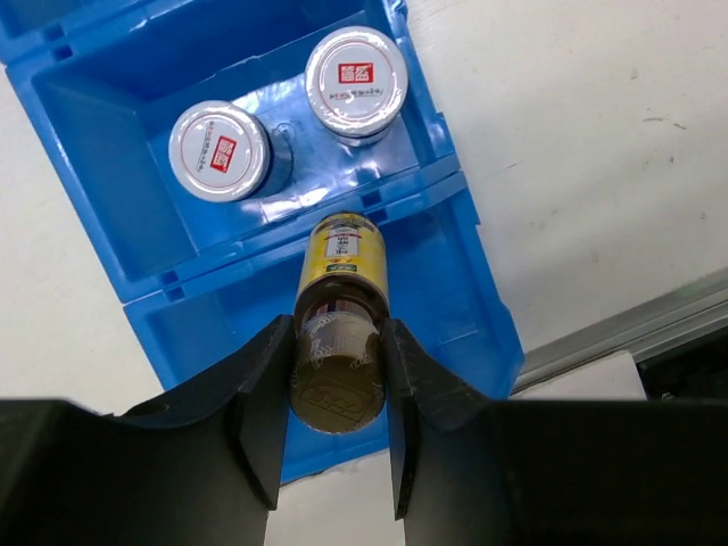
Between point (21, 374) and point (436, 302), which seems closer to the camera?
point (436, 302)

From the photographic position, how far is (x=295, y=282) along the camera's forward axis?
0.385 m

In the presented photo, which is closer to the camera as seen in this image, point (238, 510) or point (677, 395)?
point (238, 510)

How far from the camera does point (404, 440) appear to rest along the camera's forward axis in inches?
3.45

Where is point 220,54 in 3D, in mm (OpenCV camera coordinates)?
(-98, -162, 322)

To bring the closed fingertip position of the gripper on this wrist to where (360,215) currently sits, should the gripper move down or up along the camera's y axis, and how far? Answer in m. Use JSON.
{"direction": "up", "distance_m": 0.048}

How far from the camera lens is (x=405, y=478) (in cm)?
8.7

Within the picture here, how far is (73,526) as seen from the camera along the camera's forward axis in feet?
0.136

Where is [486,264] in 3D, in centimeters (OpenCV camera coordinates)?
(9.6, -0.9, 32.7)

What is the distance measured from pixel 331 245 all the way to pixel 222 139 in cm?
12.8

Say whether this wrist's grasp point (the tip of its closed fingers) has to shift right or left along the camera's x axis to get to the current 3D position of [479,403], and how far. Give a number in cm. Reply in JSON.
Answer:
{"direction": "right", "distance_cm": 2.7}

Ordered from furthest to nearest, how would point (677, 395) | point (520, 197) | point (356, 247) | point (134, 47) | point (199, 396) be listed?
point (677, 395) → point (520, 197) → point (134, 47) → point (356, 247) → point (199, 396)

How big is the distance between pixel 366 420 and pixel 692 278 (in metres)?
0.379

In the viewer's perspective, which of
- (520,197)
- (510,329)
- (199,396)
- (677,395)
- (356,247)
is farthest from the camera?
(677,395)

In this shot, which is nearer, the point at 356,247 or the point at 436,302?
the point at 356,247

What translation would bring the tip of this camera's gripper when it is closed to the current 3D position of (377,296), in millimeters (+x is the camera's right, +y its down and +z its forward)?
(13, -10, 14)

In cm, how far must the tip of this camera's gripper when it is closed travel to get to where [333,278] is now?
2.3

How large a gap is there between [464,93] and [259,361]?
31.9 cm

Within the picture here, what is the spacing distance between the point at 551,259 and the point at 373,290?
0.267 metres

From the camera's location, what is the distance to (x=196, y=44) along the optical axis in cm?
29.5

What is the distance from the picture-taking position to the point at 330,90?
26.3 cm

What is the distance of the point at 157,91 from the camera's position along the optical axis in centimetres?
34.4

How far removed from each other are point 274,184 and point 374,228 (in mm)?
135

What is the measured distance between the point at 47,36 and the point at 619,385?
49.2 cm

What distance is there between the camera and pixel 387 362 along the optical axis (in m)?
0.131

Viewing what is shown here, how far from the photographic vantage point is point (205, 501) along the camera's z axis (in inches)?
2.68

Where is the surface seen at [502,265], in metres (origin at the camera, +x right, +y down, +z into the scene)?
(0.125, -0.010, 0.380)
